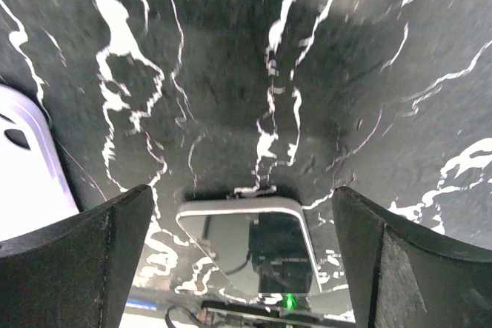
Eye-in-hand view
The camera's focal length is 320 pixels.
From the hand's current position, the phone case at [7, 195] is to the left.
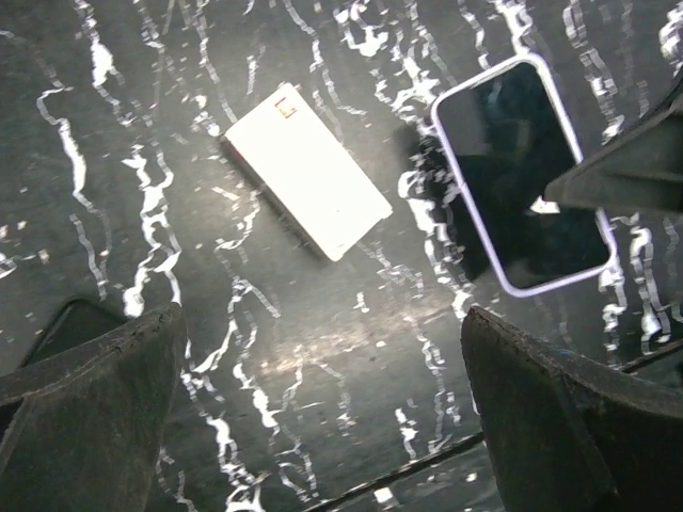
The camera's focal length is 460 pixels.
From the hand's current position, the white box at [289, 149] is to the left.
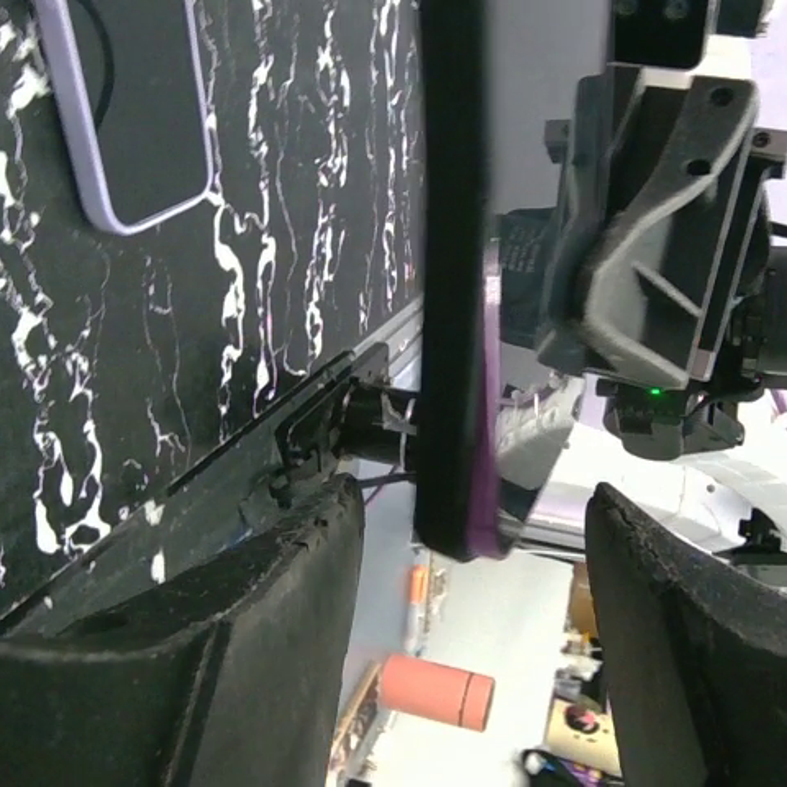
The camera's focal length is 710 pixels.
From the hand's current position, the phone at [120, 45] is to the left.
